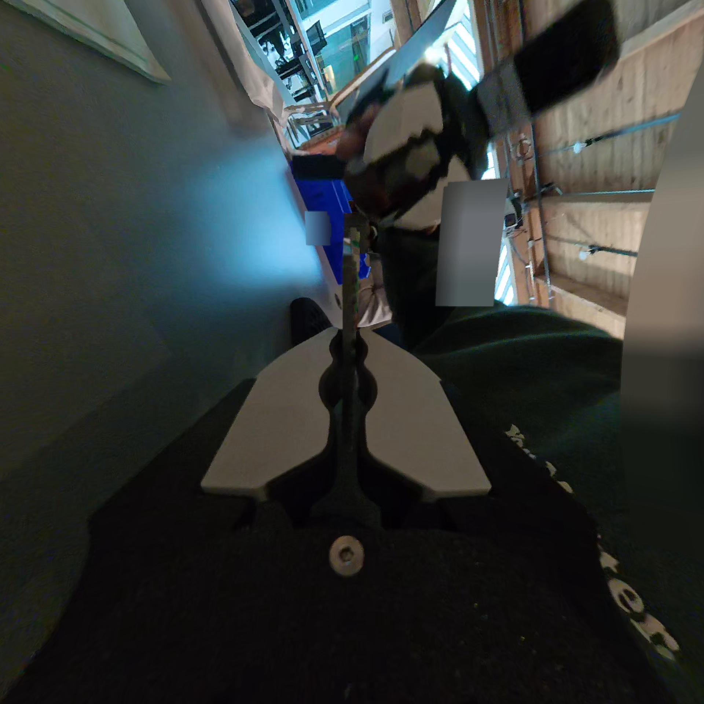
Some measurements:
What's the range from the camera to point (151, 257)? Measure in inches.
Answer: 6.2 in.
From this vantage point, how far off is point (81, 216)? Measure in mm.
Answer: 126 mm.
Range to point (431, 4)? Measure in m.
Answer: 4.351 m.
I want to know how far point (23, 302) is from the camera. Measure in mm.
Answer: 97 mm.
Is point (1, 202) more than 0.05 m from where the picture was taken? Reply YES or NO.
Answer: YES.
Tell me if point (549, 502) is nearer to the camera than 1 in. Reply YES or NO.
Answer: NO.
